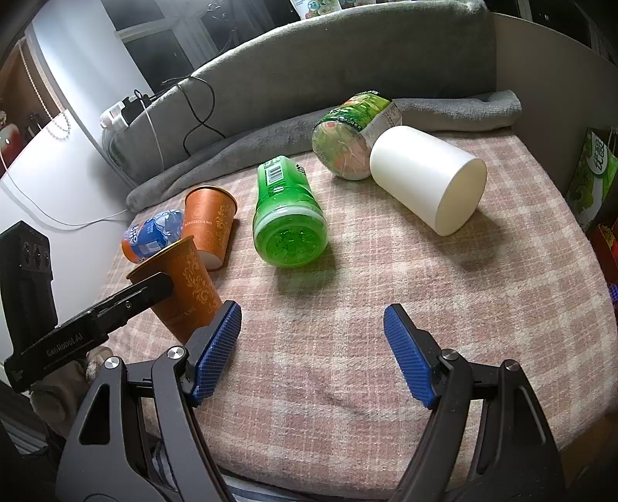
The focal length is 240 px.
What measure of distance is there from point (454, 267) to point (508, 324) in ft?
0.22

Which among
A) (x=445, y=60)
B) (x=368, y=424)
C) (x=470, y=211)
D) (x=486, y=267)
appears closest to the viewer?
(x=368, y=424)

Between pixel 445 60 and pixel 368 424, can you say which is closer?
pixel 368 424

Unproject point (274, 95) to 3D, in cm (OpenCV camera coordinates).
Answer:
(-5.8, -23.4, 32.1)

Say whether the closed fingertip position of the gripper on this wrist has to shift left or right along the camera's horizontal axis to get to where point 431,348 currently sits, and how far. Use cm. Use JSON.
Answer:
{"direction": "right", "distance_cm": 4.5}

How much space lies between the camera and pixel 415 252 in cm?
19.2

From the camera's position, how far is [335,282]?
202 mm

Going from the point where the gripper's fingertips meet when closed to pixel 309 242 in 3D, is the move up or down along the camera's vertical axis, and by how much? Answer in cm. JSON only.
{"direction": "up", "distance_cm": 3.8}

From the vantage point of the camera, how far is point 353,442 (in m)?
0.12

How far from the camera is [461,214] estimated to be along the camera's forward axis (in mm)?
174

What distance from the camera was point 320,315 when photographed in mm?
188

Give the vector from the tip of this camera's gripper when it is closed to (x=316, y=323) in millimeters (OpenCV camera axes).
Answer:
(4, 28, 56)

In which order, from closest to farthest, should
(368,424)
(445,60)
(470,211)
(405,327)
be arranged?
1. (405,327)
2. (368,424)
3. (470,211)
4. (445,60)

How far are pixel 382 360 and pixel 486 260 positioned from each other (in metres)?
0.12

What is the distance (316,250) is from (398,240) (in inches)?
2.94

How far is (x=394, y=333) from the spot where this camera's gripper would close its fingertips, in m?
0.05

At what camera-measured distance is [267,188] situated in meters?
0.22

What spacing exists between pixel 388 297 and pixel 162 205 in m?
0.50

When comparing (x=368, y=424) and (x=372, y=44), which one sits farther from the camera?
(x=372, y=44)

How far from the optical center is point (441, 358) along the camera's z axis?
70mm

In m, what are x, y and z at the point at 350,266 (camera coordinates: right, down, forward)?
(0.035, 0.019, 0.209)

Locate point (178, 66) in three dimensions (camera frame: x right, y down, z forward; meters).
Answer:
(-0.623, -0.839, 0.758)

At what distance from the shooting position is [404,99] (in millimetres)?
263

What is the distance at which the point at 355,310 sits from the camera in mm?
180

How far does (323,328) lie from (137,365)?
0.14 metres

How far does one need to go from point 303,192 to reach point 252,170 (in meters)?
0.21

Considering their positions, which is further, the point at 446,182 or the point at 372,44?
the point at 372,44
